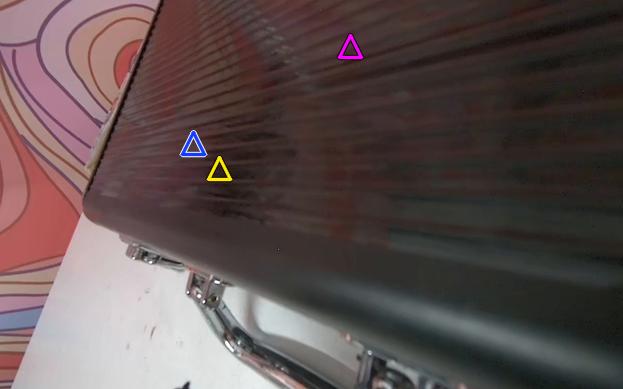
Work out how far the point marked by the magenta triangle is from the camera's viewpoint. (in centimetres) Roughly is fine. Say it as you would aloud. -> eight centimetres
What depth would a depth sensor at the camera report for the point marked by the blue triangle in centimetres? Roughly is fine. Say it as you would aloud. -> twelve centimetres
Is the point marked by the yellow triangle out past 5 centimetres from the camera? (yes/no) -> yes
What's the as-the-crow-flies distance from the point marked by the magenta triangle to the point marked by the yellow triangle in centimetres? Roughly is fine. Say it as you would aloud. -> five centimetres
